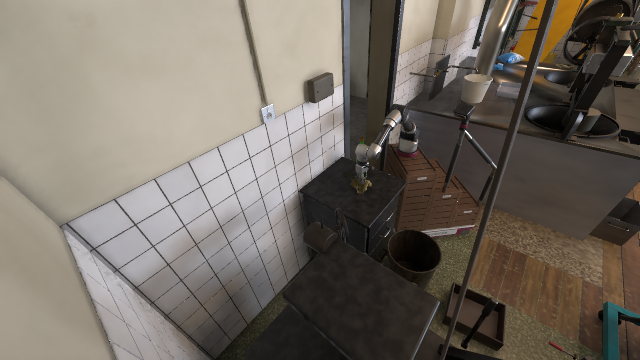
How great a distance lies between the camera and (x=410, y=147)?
2.054 metres

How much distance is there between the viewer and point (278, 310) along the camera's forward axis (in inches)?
80.24

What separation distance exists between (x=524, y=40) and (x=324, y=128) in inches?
191.67

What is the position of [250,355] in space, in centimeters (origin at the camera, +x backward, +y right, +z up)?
(-115.7, -32.6, -82.3)

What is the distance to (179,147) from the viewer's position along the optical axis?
106.6 centimetres

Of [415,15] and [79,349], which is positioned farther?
[415,15]

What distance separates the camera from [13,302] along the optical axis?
0.374 m

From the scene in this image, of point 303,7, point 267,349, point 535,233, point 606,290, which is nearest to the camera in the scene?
point 267,349

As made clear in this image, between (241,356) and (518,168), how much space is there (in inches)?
113.56

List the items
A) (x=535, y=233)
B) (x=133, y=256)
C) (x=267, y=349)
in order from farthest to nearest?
(x=535, y=233) → (x=267, y=349) → (x=133, y=256)

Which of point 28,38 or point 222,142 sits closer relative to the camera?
point 28,38

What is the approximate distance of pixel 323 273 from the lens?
102.8cm

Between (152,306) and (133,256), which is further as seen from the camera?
(152,306)

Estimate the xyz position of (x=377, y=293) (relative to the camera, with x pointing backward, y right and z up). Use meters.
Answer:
(-0.947, 0.221, -0.436)

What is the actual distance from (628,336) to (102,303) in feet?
9.939

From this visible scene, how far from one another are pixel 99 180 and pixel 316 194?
3.845 ft

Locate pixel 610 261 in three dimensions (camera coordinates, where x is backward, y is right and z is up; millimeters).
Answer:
(-2143, 2523, -708)

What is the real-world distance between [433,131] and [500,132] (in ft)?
1.981

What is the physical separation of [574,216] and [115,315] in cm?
329.6

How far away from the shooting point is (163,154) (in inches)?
40.41

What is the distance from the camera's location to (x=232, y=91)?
115.8 cm

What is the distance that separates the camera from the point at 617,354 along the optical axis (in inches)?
59.25

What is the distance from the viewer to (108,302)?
28.46 inches
